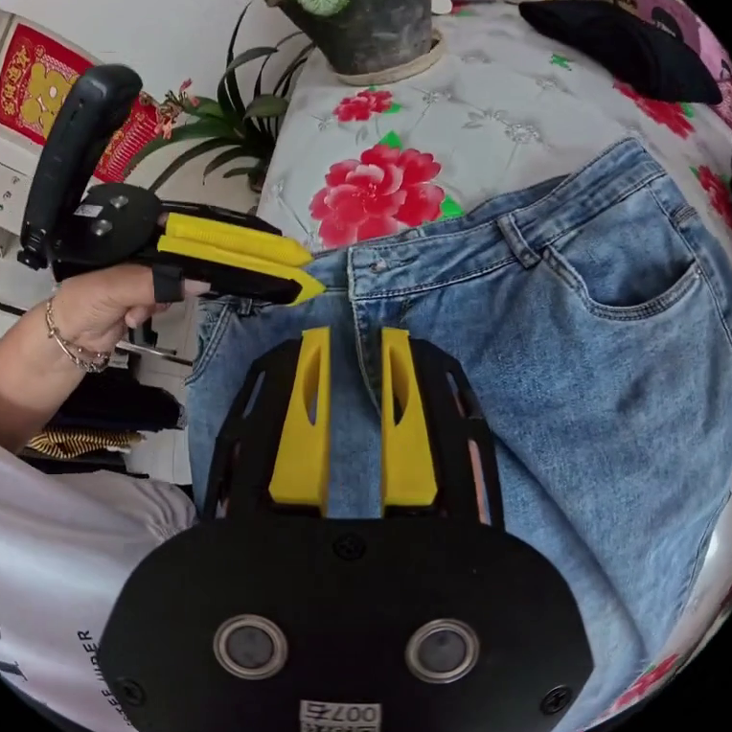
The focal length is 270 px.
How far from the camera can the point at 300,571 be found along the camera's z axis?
44 millimetres

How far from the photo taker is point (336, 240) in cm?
23.6

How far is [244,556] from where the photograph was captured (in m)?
0.04

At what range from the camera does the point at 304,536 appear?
0.05m

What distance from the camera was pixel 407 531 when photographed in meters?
0.05

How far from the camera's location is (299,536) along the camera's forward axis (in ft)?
0.16

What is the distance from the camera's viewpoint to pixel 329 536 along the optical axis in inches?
1.96
